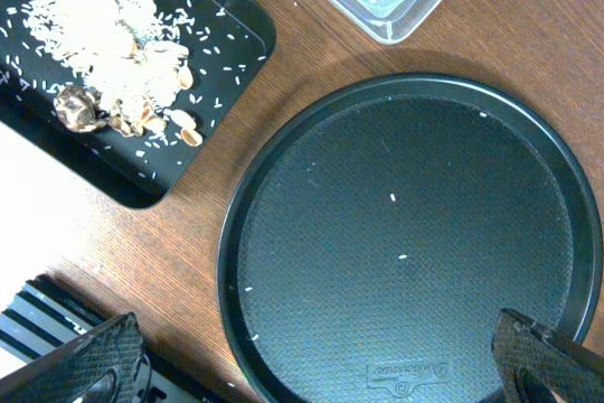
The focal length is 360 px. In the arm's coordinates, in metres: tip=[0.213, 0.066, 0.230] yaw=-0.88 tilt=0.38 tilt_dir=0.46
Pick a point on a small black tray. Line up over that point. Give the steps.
Small black tray: at (134, 178)
Where the gripper would land: (296, 216)
Gap right in the picture ~ -0.141 m
Gap up in the picture ~ 0.034 m
Picture right, in the arm's axes = (cos(yaw), sin(yaw)) = (cos(-0.88), sin(-0.88)) = (0.637, -0.771)
Picture up, in the arm's axes = (-sin(yaw), cos(yaw)) = (0.771, 0.637)
Move = gap right * picture right + gap up * picture up = -0.141 * (0.637, -0.771) + 0.034 * (0.771, 0.637) = (-0.064, 0.130) m
New position = tip + move = (0.213, 0.066) + (-0.064, 0.130) = (0.149, 0.196) m
Length of the move = sqrt((-0.064)**2 + 0.130**2) = 0.145 m
Lined up to begin with (within 0.02 m)? 0.145 >= 0.02, so no
